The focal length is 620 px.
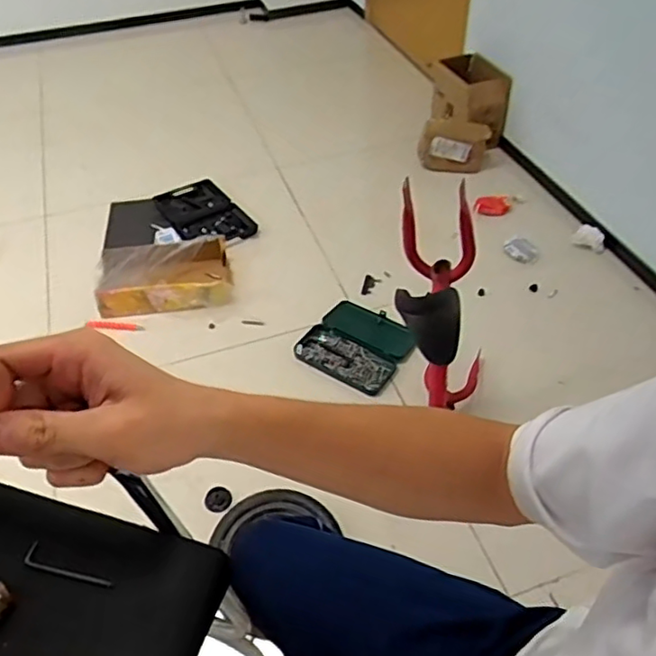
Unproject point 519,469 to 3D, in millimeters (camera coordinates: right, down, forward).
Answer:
(122, 90, 392)

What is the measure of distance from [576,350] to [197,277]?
103.7 cm

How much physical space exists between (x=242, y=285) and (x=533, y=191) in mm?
943

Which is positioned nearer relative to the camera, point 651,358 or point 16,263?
point 651,358

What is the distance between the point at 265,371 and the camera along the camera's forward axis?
143.7 cm

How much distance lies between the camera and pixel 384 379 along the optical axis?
147.9cm

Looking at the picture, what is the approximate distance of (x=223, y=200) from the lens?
196.2cm

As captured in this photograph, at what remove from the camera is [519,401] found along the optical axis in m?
1.42

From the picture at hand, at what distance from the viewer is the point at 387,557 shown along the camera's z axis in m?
0.67

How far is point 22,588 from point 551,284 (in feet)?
4.63

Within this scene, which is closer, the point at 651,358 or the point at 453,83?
the point at 651,358

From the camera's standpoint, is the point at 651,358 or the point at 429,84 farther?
the point at 429,84

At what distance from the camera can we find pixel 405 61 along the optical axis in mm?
2329

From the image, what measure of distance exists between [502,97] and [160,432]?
2002 millimetres

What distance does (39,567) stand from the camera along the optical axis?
742 millimetres

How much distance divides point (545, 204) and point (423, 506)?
1.64 meters

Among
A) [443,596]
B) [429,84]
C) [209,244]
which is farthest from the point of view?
[429,84]

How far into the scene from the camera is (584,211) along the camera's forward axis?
69.82 inches

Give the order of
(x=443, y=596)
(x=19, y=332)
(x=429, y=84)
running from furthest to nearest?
1. (x=429, y=84)
2. (x=19, y=332)
3. (x=443, y=596)

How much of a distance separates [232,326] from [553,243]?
94.5 centimetres

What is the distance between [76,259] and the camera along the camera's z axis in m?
2.45

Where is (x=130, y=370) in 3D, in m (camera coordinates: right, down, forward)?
(-0.101, 0.022, 0.313)

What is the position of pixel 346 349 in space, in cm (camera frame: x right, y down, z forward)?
(4.6, 5.3, 153.1)
